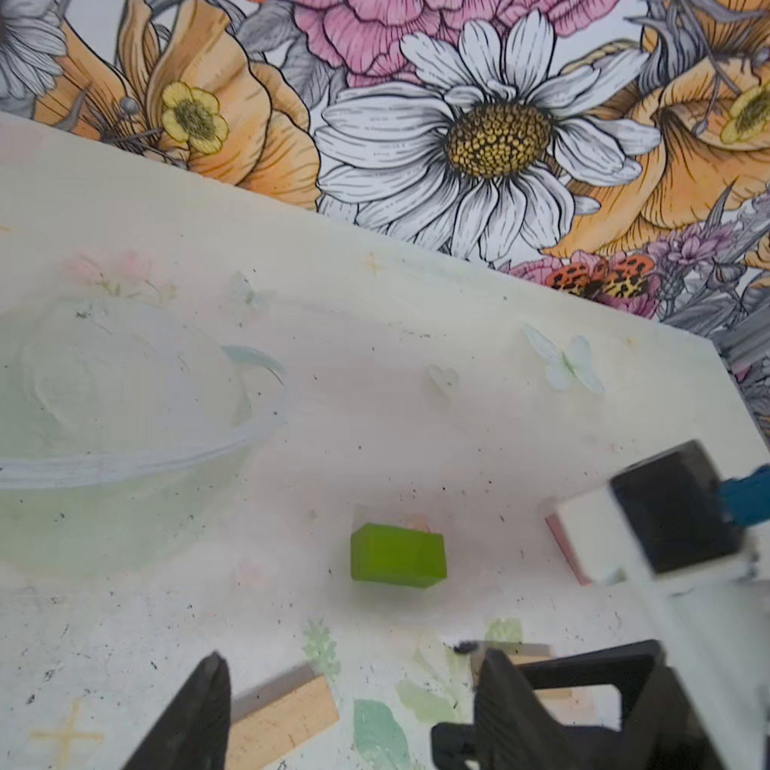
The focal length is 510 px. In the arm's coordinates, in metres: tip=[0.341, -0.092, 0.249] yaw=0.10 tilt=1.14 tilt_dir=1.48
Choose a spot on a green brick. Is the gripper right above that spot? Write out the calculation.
Green brick: at (392, 554)
Going straight down, the gripper lands at: (174, 762)
Gap right in the image ≈ 0.116 m
Gap up in the image ≈ 0.109 m
Image right, in the arm's axes = (cos(yaw), sin(yaw)) = (cos(0.10), sin(0.10)) = (0.995, 0.100)
Image up, in the arm's axes = (-sin(yaw), cos(yaw)) = (-0.100, 0.995)
Move = gap right × image right + gap up × image up = 0.116 × (0.995, 0.100) + 0.109 × (-0.100, 0.995) = (0.105, 0.120) m
Goal = tip + move = (0.341, -0.092) + (0.105, 0.120) = (0.446, 0.028) m
Length of the move = √(0.105² + 0.120²) = 0.159 m
Lined up (within 0.02 m)? 0.159 ≥ 0.02, so no
